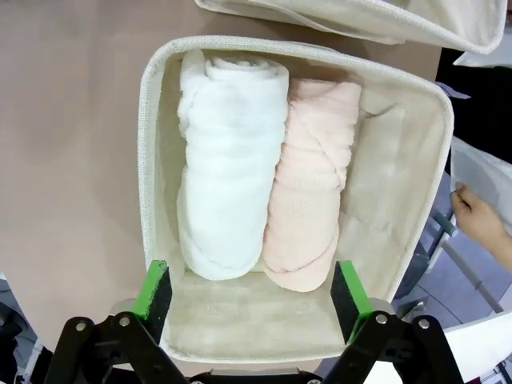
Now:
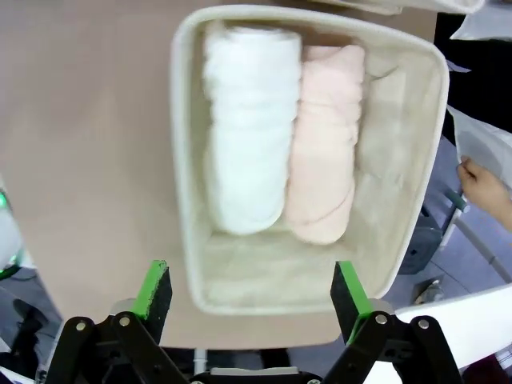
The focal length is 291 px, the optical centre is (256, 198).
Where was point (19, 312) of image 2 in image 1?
[0, 314]
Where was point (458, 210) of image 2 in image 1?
[445, 234]
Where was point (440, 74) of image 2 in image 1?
[444, 118]
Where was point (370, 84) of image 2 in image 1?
[363, 121]
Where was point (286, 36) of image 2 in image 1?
[272, 73]
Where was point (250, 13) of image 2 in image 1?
[228, 44]
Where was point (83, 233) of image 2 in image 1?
[55, 259]
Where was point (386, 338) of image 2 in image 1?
on the gripper
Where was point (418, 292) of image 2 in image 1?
[403, 313]
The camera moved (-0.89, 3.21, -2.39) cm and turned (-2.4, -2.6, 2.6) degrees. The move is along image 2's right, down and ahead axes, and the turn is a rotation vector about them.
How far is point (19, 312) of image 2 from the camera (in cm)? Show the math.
In image 1: (0, 314)
Lens distortion: too large to triangulate
Estimated depth ≈ 150.0 cm
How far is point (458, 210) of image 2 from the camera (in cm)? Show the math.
In image 1: (445, 234)
Lens distortion: too large to triangulate
Estimated depth ≈ 141.2 cm
